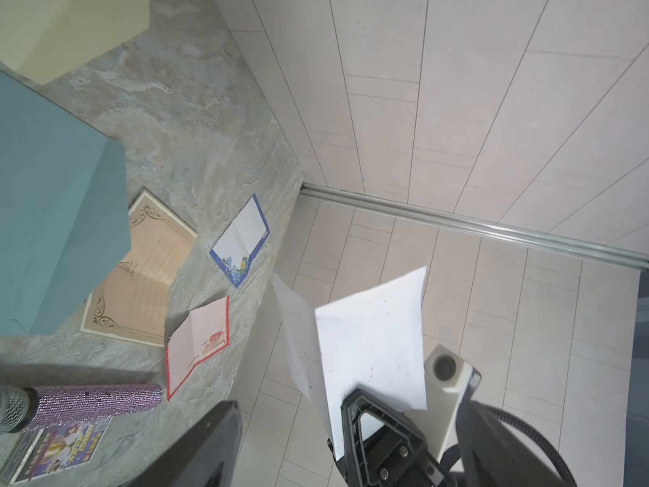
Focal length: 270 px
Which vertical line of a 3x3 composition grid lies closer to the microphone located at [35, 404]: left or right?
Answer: Left.
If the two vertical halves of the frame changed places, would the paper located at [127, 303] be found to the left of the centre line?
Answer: No.
